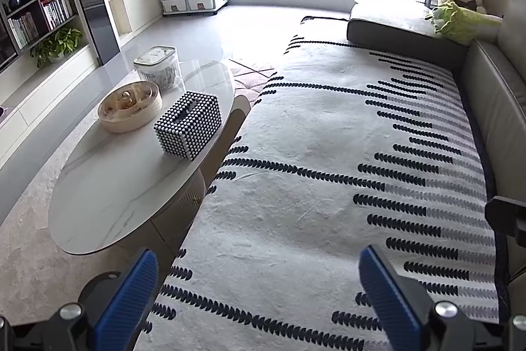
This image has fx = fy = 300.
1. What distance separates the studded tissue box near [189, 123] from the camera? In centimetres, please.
78.8 cm
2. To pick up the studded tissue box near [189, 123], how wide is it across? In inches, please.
8.5 in
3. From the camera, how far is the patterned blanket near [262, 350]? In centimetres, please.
47.8 cm
